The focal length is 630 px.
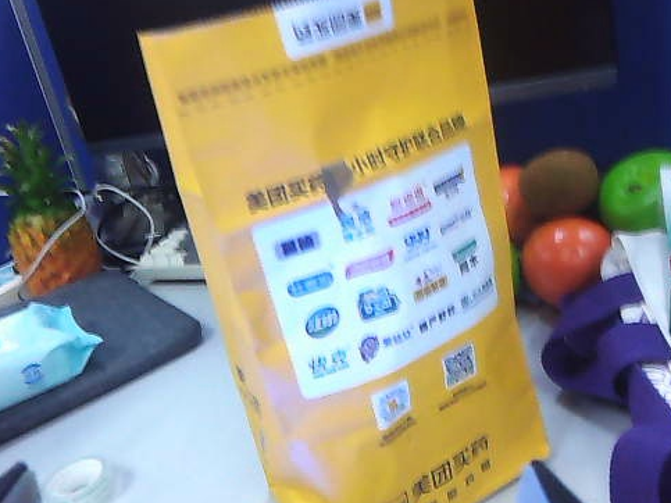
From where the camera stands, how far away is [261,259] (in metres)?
0.256

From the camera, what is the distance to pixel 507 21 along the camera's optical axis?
54.4 cm

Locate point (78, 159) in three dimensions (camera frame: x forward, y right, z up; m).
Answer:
(0.942, -0.383, 0.138)

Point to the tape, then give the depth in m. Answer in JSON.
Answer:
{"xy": [78, 491], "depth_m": 0.438}

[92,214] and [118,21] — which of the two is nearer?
[118,21]

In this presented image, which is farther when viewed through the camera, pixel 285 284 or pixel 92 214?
pixel 92 214

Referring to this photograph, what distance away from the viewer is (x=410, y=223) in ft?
0.914

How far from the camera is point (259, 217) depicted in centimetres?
25.0

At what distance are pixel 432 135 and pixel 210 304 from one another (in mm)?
483

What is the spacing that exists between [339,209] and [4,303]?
0.702 metres

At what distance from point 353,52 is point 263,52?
0.039m

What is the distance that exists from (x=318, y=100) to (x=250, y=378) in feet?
0.437

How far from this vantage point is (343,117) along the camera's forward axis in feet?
0.823

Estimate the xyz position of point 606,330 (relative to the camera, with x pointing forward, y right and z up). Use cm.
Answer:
(40.0, 17.0, -4.9)

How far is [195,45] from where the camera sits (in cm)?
22.3

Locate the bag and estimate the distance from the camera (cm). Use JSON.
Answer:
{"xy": [359, 271], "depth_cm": 27.1}

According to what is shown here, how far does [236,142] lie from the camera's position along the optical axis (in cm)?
23.7

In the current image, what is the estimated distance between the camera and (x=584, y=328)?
1.363 feet

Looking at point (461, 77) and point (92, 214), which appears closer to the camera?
point (461, 77)
